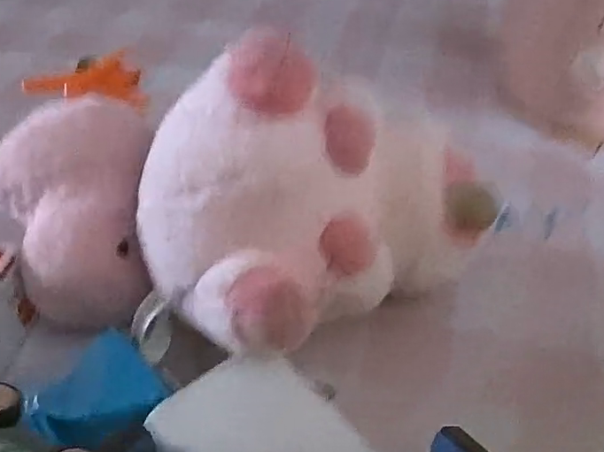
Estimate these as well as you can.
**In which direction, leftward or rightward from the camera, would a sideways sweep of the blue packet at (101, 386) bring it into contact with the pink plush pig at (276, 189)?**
rightward

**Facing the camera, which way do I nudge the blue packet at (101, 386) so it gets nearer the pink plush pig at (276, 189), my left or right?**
left

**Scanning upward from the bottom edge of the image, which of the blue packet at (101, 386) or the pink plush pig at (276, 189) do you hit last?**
the pink plush pig

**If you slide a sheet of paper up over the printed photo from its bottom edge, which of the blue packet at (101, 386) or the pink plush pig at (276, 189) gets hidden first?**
the blue packet

